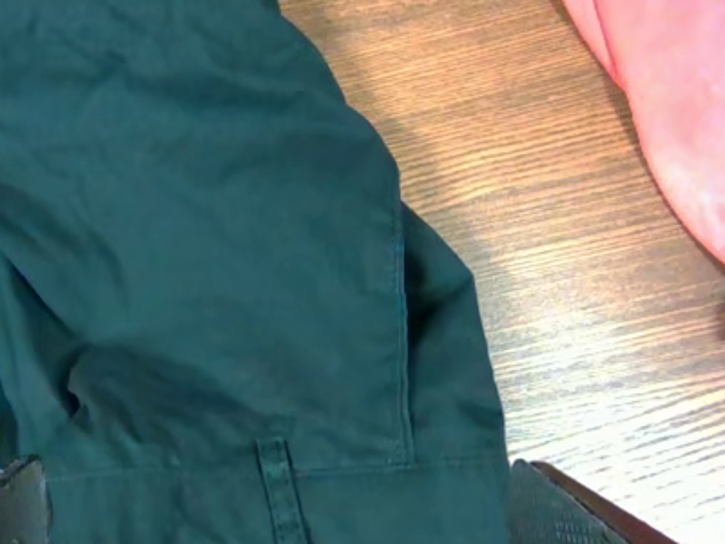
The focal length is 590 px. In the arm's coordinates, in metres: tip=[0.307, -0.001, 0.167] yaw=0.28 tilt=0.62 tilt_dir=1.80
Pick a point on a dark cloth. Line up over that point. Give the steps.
Dark cloth: pixel (80, 260)
Where the gripper would land: (279, 423)
Offset right in the picture ≈ -0.091 m
Offset up in the picture ≈ 0.071 m
Picture right, in the arm's axes = (cos(yaw), sin(yaw)) = (cos(0.28), sin(0.28)) = (0.961, 0.276)
Picture up, in the arm's axes = (-sin(yaw), cos(yaw)) = (-0.276, 0.961)
Move = offset right × picture right + offset up × picture up = -0.091 × (0.961, 0.276) + 0.071 × (-0.276, 0.961) = (-0.107, 0.043) m
New position = tip + move = (0.307, -0.001) + (-0.107, 0.043) = (0.200, 0.042) m
Length of the move = √((-0.107)² + 0.043²) = 0.115 m
Lined up before the move (within 0.02 m)? 0.115 ≥ 0.02, so no
